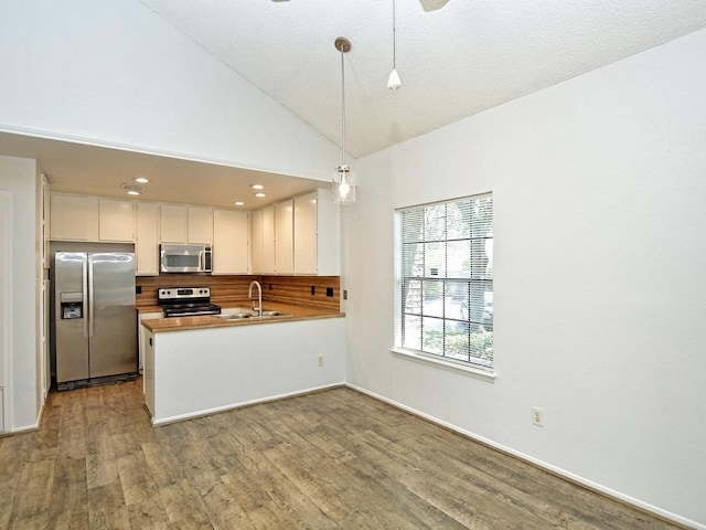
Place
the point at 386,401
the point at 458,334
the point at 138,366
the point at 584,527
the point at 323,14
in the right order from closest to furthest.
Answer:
1. the point at 584,527
2. the point at 323,14
3. the point at 458,334
4. the point at 386,401
5. the point at 138,366

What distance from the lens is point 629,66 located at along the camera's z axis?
2.31 m

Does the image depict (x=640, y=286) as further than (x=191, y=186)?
No

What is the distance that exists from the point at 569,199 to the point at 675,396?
1.25m

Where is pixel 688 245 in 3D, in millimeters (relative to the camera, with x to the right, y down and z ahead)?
(1760, -101, 2105)

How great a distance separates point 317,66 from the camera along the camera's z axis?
3.33m

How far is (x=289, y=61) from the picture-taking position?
3354 mm

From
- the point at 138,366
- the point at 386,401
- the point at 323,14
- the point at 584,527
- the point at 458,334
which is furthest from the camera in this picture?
the point at 138,366

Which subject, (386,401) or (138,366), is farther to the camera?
(138,366)

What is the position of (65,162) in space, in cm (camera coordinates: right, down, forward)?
(-253, -90, 354)

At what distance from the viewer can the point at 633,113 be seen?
2297mm

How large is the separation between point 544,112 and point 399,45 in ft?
3.61

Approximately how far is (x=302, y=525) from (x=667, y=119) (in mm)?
2950

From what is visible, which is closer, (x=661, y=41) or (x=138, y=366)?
(x=661, y=41)

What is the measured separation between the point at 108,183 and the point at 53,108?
61.8 inches

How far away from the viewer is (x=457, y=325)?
11.2ft

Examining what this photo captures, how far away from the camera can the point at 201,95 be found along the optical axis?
3.51 meters

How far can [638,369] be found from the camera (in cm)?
229

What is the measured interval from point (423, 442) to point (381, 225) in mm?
2045

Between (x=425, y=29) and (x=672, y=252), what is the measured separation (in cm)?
199

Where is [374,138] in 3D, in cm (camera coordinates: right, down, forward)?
(21, -125, 399)

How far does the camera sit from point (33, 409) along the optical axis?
3.43 m

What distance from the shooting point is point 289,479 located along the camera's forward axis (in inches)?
104
